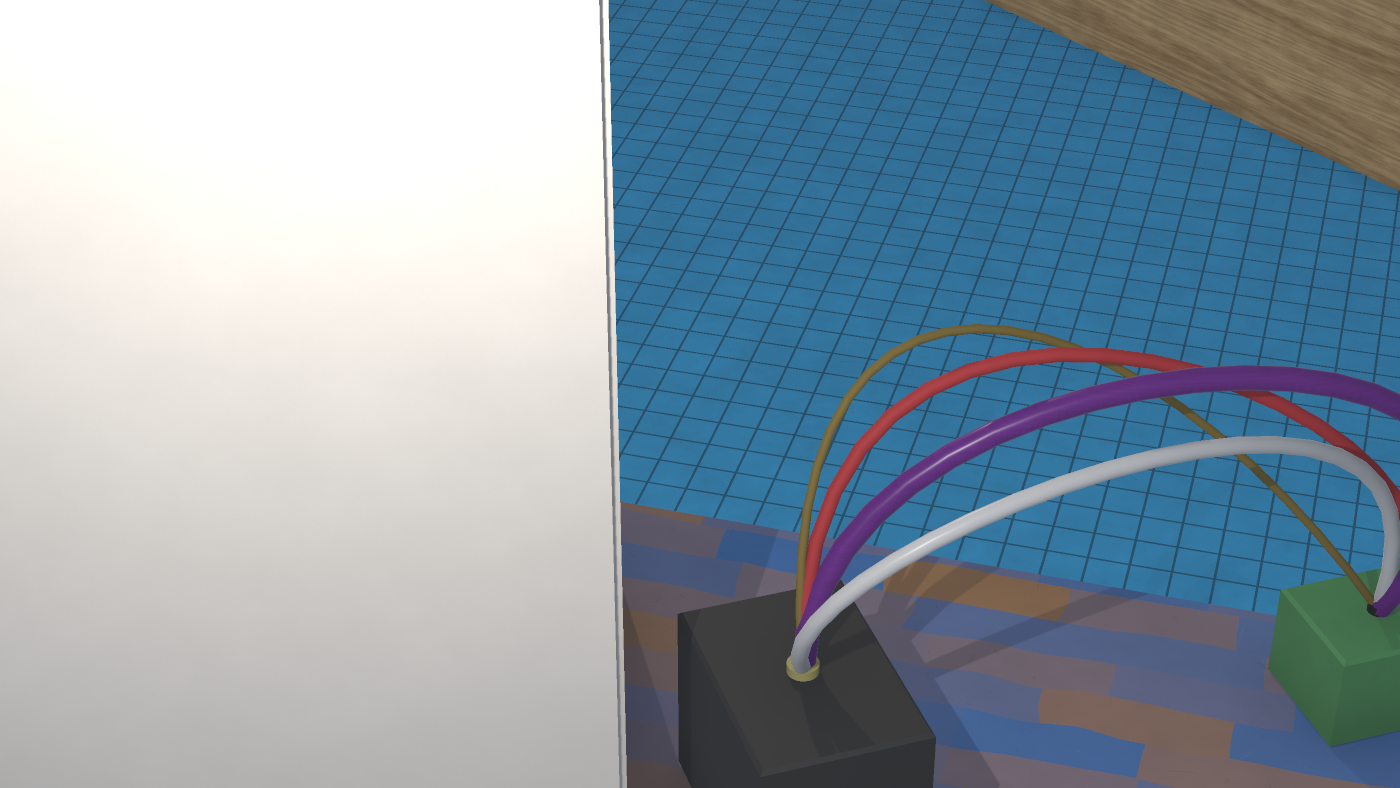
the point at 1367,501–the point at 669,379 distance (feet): 2.9
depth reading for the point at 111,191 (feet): 3.2
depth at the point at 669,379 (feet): 10.7
